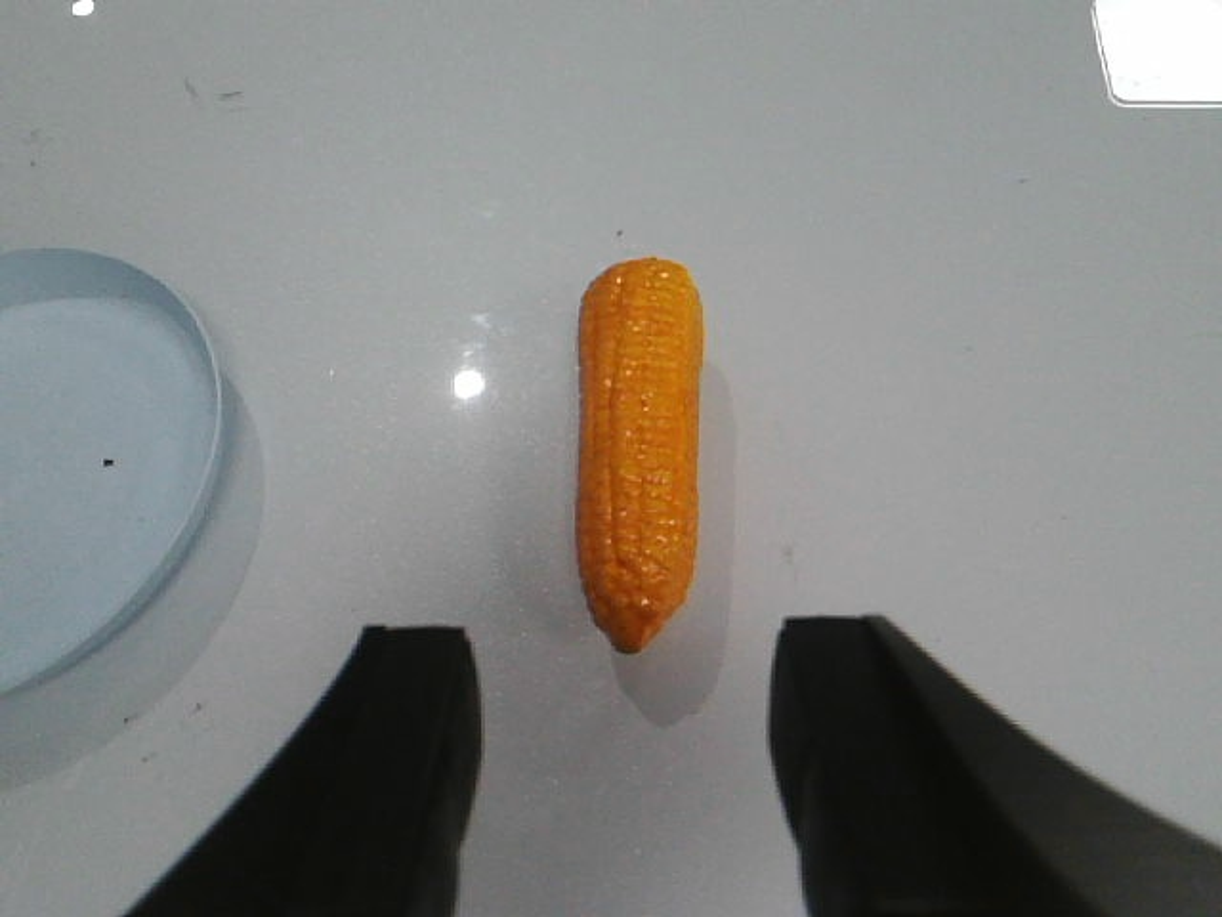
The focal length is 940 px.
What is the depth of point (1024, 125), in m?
0.397
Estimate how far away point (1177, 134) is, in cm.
38.9
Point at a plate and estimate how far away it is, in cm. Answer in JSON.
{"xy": [111, 419], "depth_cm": 36.1}
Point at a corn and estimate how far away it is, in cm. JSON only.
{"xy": [642, 325], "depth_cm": 31.2}
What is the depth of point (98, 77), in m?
0.450
